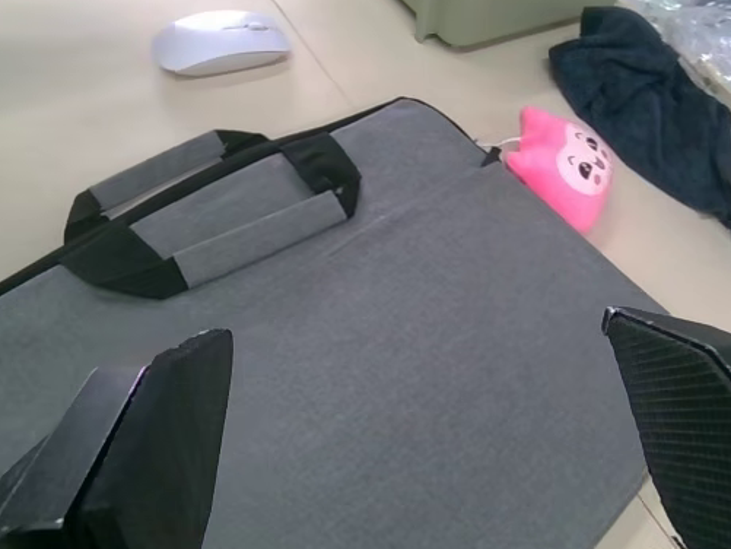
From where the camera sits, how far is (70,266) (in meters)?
0.297

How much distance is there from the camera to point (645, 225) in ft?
1.530

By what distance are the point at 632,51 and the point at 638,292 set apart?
26.9 centimetres

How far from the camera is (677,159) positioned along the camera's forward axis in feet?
1.617

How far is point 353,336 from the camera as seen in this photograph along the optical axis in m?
0.299

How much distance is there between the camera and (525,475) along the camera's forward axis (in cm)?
27.5

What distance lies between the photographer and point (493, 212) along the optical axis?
368 mm

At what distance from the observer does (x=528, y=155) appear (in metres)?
0.418

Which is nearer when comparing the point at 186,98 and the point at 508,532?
the point at 508,532

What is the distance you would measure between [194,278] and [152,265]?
0.023m

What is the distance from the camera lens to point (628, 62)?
20.48 inches

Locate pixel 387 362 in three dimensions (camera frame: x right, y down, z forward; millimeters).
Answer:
(11, 45, 293)

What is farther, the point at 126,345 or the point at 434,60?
the point at 434,60

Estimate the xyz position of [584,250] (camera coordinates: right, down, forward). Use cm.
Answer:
(14.1, -1.5, 37.1)

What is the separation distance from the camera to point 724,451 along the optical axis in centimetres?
7.2

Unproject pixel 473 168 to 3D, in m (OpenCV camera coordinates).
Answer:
(0.073, -0.072, 0.393)

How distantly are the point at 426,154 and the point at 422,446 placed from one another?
0.668 feet

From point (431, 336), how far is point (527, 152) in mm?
187

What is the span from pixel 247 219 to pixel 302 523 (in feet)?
0.549

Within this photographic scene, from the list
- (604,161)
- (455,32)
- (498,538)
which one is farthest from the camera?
(455,32)

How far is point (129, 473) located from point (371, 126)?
363mm

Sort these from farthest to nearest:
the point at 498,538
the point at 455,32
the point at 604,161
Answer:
1. the point at 455,32
2. the point at 604,161
3. the point at 498,538

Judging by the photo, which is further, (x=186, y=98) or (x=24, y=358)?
(x=186, y=98)
